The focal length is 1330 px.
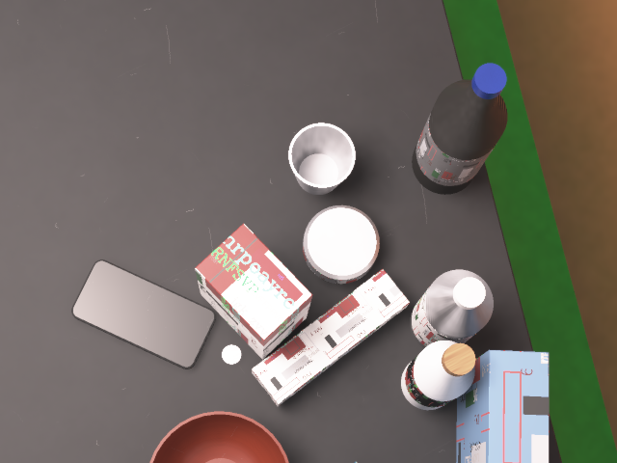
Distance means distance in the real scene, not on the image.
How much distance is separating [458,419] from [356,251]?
0.709 ft

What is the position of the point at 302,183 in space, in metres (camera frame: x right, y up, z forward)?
(-0.007, 0.053, 1.471)

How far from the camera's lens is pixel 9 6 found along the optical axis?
155.4cm

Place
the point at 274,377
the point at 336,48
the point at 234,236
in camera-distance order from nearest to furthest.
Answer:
the point at 234,236, the point at 274,377, the point at 336,48

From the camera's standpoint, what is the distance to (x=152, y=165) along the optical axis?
4.988 ft

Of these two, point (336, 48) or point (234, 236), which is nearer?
point (234, 236)

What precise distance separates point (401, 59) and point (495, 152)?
993 mm

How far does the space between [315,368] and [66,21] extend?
0.50 metres

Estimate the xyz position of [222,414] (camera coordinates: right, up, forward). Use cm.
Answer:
(-9.1, -19.3, 140.0)

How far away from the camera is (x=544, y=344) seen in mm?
2447

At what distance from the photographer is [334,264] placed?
4.821 feet

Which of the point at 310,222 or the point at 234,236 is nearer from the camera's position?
the point at 234,236

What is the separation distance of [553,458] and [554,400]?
975mm

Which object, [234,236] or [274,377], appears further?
[274,377]

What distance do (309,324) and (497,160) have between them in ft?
3.77

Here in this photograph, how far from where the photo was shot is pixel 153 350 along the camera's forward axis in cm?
146.7

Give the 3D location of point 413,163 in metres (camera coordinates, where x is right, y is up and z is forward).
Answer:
(0.120, 0.078, 1.525)

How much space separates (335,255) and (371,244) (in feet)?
0.14

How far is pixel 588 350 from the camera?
2.45 metres

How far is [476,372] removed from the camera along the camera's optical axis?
135.4 cm

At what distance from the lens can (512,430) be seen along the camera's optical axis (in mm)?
1270

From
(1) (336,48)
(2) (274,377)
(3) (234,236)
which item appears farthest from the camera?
(1) (336,48)

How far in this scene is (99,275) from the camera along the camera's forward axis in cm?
148.3
